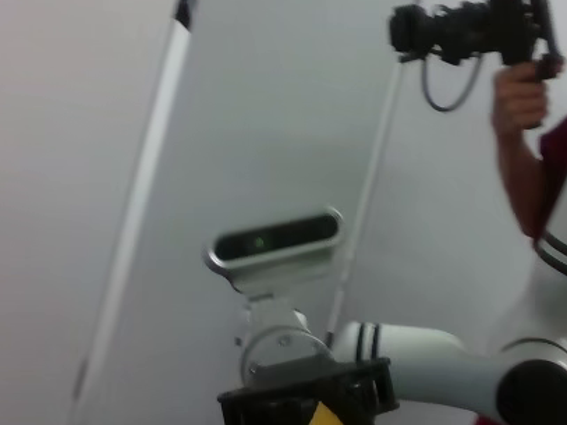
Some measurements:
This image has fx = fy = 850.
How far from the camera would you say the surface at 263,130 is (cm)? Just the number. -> 146
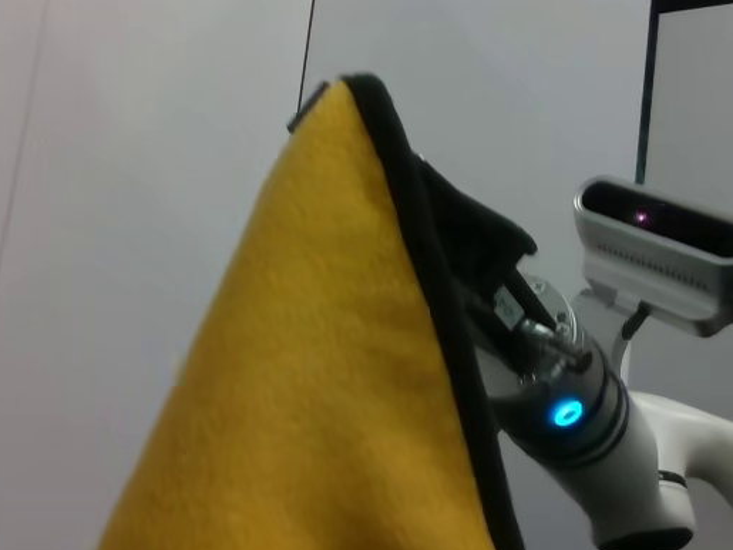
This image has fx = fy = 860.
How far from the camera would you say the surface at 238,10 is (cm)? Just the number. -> 88
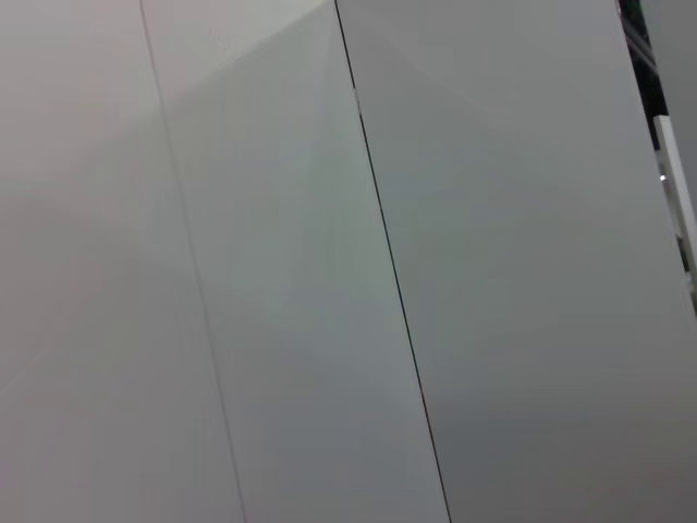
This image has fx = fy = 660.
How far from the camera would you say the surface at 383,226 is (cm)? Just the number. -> 99
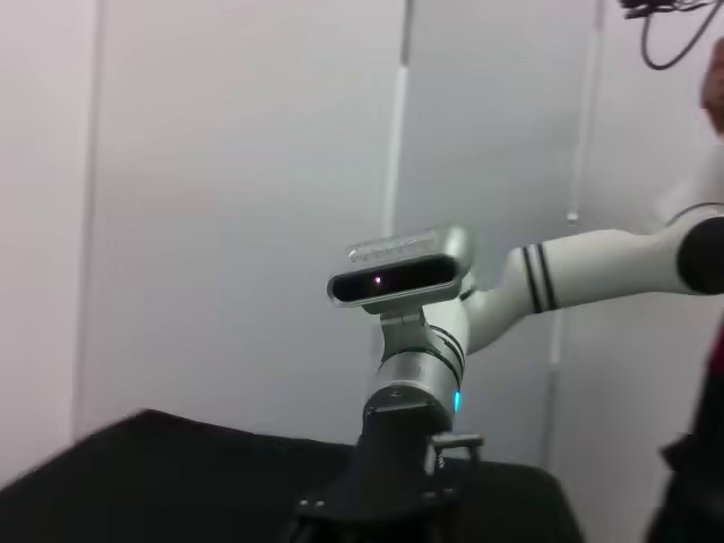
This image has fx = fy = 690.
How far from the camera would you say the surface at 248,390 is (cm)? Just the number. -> 88
